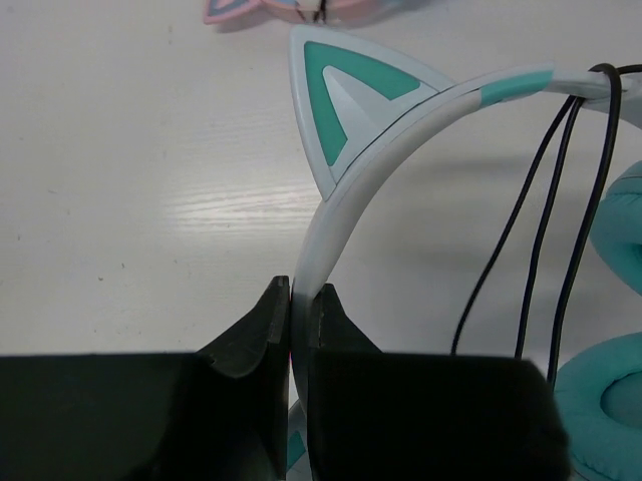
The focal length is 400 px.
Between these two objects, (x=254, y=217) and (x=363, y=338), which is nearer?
(x=363, y=338)

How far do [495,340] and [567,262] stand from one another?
0.087 metres

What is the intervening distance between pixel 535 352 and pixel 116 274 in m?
0.374

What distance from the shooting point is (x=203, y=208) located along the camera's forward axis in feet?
1.141

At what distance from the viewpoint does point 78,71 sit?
35.1 cm

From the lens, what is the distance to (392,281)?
33.5cm

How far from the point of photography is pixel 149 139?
0.349 m

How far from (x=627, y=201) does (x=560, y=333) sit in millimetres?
215

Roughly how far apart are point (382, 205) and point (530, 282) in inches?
5.35

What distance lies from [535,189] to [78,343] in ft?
1.408

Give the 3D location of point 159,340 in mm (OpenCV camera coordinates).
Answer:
(-148, 88, 360)

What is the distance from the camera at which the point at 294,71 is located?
118mm

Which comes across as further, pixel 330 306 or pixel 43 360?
pixel 330 306

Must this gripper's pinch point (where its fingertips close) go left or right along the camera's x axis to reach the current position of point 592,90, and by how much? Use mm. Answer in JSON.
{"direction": "right", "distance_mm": 95}

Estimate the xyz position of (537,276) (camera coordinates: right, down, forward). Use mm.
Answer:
(178, 26, 323)

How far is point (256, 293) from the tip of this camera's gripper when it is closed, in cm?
20.7

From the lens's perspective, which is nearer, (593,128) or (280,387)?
(280,387)

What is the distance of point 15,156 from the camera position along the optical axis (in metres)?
0.362

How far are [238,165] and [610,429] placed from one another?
0.984 feet

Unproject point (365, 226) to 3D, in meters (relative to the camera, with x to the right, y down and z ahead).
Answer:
(0.038, -0.015, 0.334)

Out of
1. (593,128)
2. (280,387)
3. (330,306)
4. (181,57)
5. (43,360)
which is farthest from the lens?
(181,57)

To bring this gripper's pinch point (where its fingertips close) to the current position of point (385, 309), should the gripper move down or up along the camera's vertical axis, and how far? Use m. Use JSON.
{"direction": "down", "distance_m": 0.039}

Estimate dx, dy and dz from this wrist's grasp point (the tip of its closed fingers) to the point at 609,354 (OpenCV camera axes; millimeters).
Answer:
(123, 28, 9)

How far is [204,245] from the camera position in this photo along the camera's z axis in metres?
0.350

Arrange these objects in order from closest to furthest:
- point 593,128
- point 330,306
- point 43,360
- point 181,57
1. point 43,360
2. point 330,306
3. point 593,128
4. point 181,57

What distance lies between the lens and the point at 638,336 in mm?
160

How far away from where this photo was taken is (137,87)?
347mm
